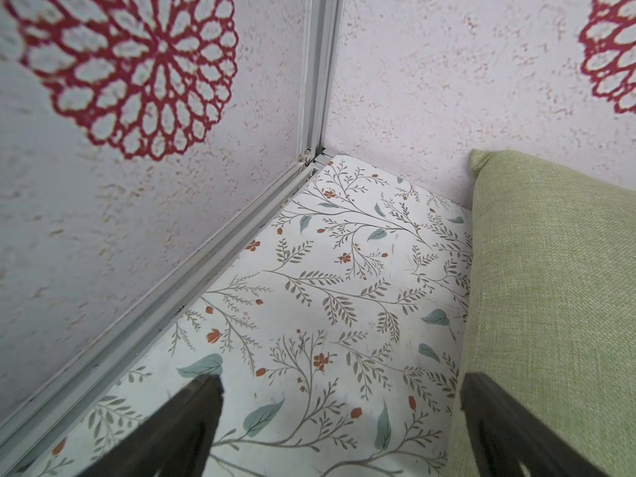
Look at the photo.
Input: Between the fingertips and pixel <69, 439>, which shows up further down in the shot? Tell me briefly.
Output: Pixel <69, 439> is further down in the shot.
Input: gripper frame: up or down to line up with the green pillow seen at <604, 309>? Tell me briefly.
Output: It's down in the gripper's frame.
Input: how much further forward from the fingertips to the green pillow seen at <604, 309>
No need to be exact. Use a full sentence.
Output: The gripper's remaining advance to be level with the green pillow seen at <604, 309> is 0.07 m.
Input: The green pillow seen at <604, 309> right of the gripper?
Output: Yes
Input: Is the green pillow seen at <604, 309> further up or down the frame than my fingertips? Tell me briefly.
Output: The green pillow seen at <604, 309> is further up in the frame.
